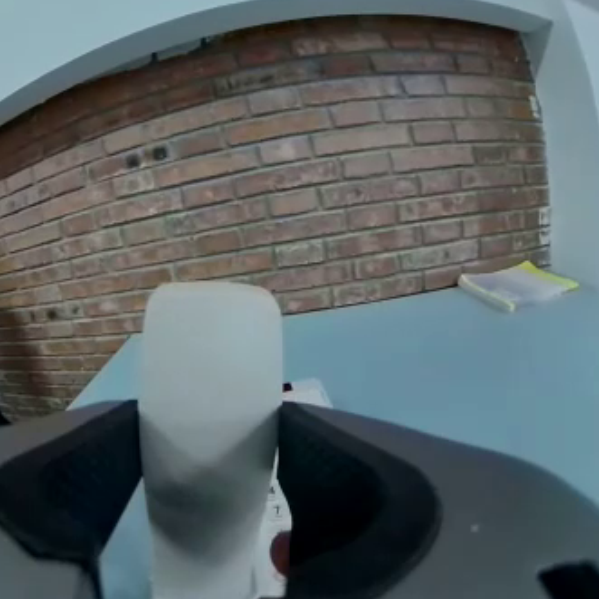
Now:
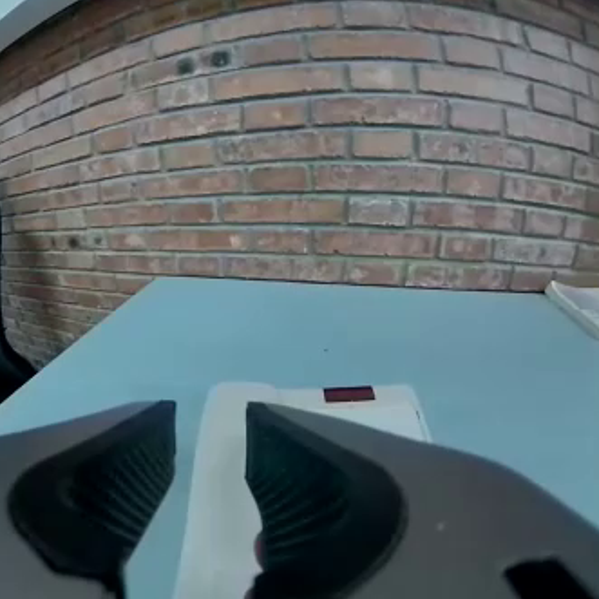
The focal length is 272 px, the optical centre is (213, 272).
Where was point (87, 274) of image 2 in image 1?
[68, 341]
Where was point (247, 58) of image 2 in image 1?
[180, 151]
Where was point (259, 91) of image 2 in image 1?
[193, 176]
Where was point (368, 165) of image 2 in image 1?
[285, 221]
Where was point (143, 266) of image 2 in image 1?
[119, 327]
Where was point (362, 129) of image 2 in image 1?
[276, 194]
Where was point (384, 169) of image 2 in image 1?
[298, 221]
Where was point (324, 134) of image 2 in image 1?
[247, 203]
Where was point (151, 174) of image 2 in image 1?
[115, 250]
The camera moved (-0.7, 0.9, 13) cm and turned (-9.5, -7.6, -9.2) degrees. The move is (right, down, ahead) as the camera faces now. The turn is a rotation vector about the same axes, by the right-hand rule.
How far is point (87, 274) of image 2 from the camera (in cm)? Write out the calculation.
Same point in image 1: (68, 341)
Lens distortion: too large to triangulate
Depth by eye ~ 74.6 cm
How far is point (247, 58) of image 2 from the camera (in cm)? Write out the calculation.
Same point in image 1: (180, 151)
Lens distortion: too large to triangulate
Depth by eye ~ 42.6 cm
